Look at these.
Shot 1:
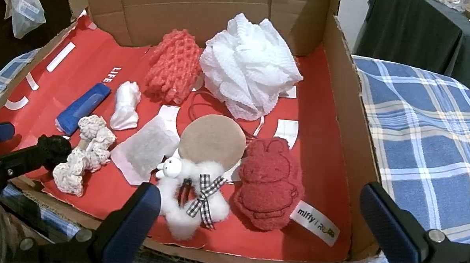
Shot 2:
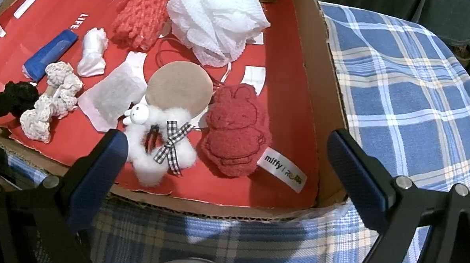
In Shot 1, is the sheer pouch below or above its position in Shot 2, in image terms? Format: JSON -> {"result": "below"}
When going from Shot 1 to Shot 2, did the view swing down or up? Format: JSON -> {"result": "down"}
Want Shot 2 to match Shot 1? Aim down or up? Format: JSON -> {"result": "up"}
